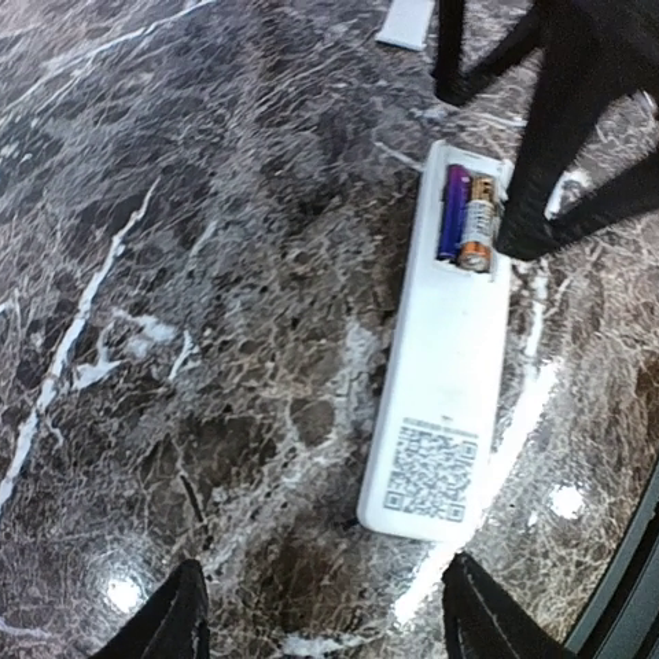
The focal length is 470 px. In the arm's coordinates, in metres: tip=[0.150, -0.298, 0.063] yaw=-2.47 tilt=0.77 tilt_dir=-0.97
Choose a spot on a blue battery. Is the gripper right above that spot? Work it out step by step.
Blue battery: pixel (457, 188)
Where the gripper would land: (316, 553)
Error right in the picture ≈ 0.056 m
Error up in the picture ≈ 0.128 m
Picture right, in the arm's axes = (cos(yaw), sin(yaw)) = (cos(-2.47), sin(-2.47)) = (-0.783, -0.622)
Picture up, in the arm's axes = (-sin(yaw), cos(yaw)) = (0.622, -0.783)
Move = error right × picture right + error up × picture up = 0.056 × (-0.783, -0.622) + 0.128 × (0.622, -0.783) = (0.036, -0.135) m
Goal = tip + move = (0.150, -0.298) + (0.036, -0.135) = (0.186, -0.433) m
Distance to move = √(0.036² + (-0.135)²) = 0.140 m
Lined up (within 0.02 m)? 0.140 ≥ 0.02, so no
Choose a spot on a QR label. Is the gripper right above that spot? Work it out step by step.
QR label: pixel (430, 479)
Where the gripper would land: (316, 553)
Error right in the picture ≈ 0.034 m
Error up in the picture ≈ 0.023 m
Picture right, in the arm's axes = (cos(yaw), sin(yaw)) = (cos(-2.47), sin(-2.47)) = (-0.783, -0.622)
Picture up, in the arm's axes = (-sin(yaw), cos(yaw)) = (0.622, -0.783)
Move = error right × picture right + error up × picture up = 0.034 × (-0.783, -0.622) + 0.023 × (0.622, -0.783) = (-0.012, -0.039) m
Goal = tip + move = (0.150, -0.298) + (-0.012, -0.039) = (0.138, -0.337) m
Distance to move = √((-0.012)² + (-0.039)²) = 0.041 m
Lined up (within 0.02 m)? 0.041 ≥ 0.02, so no
